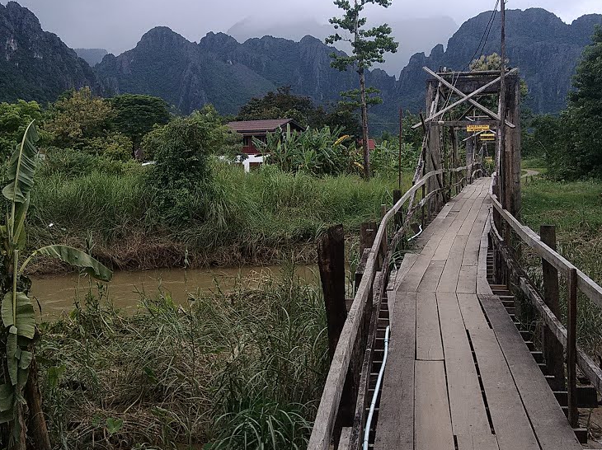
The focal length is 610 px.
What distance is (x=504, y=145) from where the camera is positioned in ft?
34.8

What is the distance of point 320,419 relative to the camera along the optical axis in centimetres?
207

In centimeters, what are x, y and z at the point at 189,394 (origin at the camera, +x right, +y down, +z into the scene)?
(-96, 145, 529)

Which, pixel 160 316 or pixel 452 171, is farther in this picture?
pixel 452 171

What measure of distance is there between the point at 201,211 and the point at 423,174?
17.4ft

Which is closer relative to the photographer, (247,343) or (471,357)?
(471,357)

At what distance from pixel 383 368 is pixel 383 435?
3.11 ft

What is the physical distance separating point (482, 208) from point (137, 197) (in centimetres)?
810

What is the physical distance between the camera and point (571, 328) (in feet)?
11.3

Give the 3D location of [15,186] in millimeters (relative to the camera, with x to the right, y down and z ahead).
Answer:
(-2087, -281, 4463)

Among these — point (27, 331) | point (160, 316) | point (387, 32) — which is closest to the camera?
point (27, 331)

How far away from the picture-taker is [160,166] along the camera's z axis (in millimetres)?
14592

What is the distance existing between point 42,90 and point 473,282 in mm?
79013

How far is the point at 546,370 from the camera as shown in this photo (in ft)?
14.0

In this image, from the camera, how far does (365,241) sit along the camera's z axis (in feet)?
17.4

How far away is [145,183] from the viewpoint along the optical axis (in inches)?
579

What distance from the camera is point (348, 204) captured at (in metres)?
15.6

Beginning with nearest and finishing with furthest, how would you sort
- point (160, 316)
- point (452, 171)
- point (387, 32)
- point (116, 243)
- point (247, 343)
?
point (247, 343)
point (160, 316)
point (116, 243)
point (452, 171)
point (387, 32)

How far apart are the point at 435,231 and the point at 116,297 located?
5630 mm

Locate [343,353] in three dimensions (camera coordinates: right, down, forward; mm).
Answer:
(181, 548, 2619)

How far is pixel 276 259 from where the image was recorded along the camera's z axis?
13.5m

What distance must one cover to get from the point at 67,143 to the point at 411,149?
17923 mm

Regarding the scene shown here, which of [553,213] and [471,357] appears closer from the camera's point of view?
[471,357]
